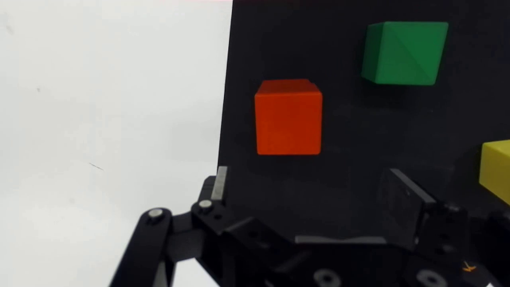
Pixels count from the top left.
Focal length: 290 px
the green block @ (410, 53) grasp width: 67 mm
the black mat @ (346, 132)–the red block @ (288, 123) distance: 134 mm
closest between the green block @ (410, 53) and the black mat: The green block
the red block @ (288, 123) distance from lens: 220 mm
